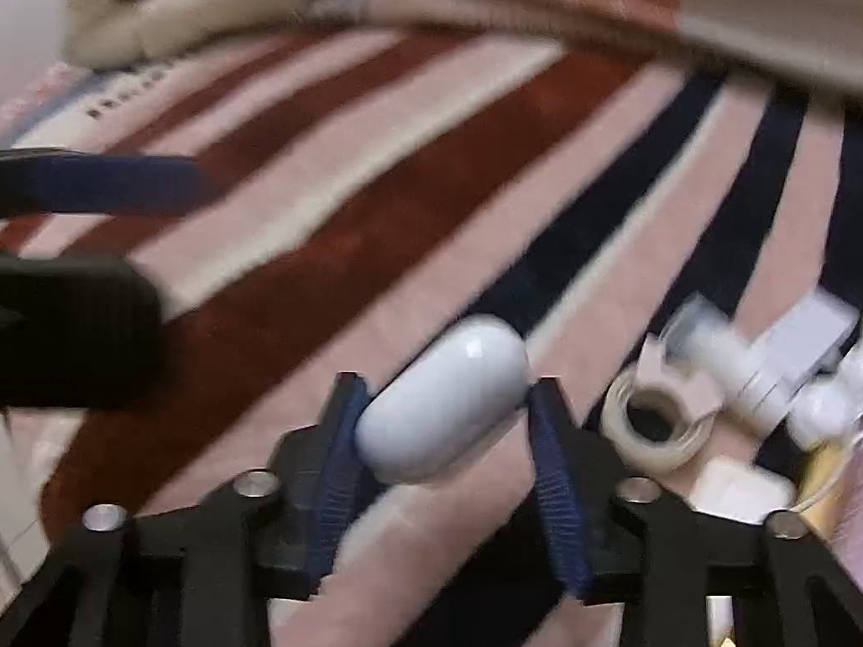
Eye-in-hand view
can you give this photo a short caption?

gripper holding a white case over a striped blanket

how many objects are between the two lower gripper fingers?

just one

If you measured from the camera, would the white rounded case at column 441, row 413 or the white box at column 806, row 333 be closer?

The white rounded case.

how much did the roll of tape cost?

can't tell from a photo

Depth to the tape roll at column 656, row 425, please. I need it in cm.

17.1 cm.

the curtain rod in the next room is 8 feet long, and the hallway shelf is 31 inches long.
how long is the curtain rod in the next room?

the curtain rod is 8 feet long.

